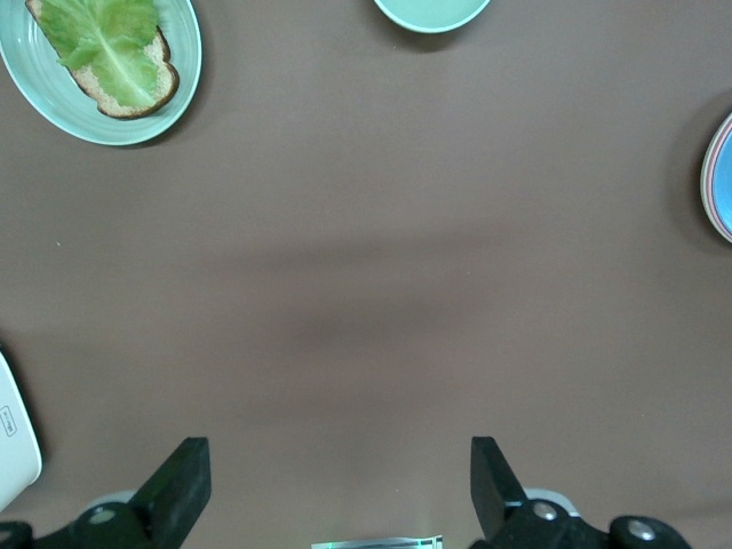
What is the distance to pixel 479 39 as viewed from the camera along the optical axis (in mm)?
464

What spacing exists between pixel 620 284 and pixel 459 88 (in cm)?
30.9

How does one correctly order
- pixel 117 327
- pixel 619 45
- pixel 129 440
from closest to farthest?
pixel 619 45 → pixel 117 327 → pixel 129 440

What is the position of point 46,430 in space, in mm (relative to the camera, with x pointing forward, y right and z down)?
(587, -432, 202)

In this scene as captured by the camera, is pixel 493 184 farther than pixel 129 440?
No

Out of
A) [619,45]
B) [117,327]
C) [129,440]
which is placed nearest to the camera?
[619,45]

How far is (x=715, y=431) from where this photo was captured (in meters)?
0.610

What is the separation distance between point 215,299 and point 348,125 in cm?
25.9

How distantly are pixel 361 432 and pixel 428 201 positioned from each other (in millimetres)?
318

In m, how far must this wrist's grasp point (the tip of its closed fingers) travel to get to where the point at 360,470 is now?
0.495

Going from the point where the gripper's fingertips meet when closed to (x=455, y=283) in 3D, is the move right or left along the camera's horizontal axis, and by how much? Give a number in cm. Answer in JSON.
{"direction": "right", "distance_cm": 11.5}

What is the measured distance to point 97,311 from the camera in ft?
1.774

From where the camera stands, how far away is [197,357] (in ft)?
1.838

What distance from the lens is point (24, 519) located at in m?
0.627

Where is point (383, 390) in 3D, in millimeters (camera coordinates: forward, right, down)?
(579, 18, 145)

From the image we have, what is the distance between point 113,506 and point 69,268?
515 mm

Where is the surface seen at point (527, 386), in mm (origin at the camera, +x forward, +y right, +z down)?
(583, 209, 141)

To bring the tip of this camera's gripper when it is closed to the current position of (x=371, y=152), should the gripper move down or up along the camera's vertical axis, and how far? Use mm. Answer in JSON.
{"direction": "up", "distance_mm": 204}

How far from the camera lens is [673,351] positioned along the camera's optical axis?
0.574m

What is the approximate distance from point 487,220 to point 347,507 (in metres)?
0.446

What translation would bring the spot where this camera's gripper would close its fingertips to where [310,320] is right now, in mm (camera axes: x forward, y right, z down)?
(385, -63, -11)

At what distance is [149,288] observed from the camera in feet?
1.751

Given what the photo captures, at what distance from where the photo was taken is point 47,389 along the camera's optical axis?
569 mm

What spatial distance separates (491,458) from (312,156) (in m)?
0.422

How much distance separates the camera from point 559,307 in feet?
1.812

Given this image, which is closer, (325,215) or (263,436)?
(325,215)
